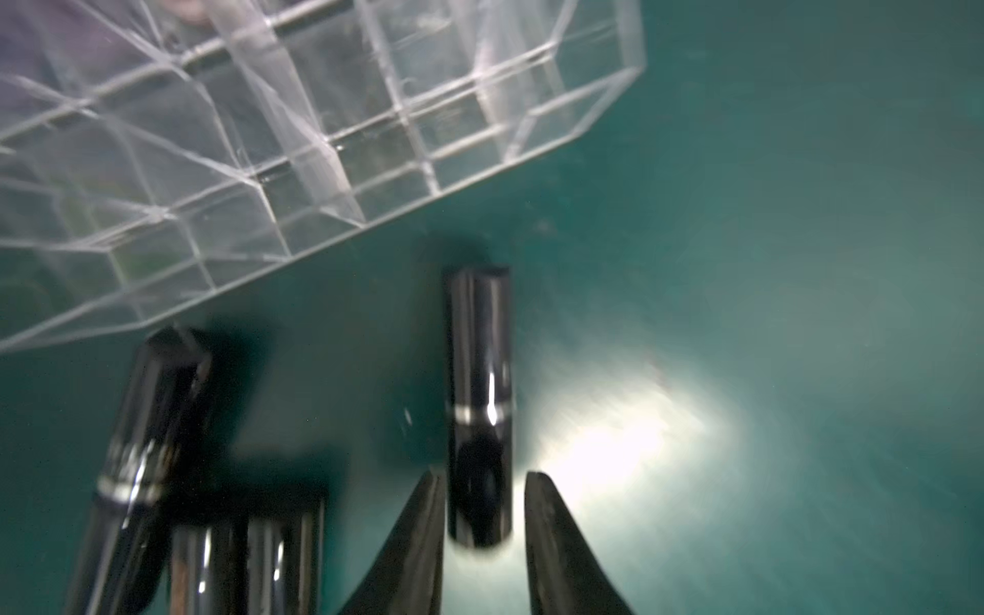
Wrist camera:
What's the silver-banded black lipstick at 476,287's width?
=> 0.7 inches
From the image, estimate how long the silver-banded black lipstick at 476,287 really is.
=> 2.7 inches
